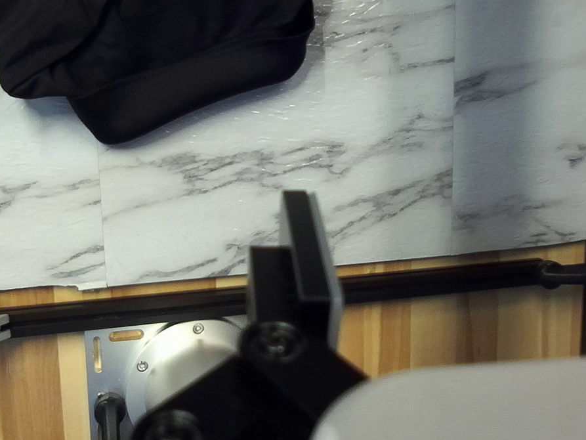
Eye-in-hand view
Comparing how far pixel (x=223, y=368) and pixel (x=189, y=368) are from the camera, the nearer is pixel (x=223, y=368).
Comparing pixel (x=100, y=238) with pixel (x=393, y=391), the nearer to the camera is pixel (x=393, y=391).
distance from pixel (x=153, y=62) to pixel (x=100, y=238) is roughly 145 mm
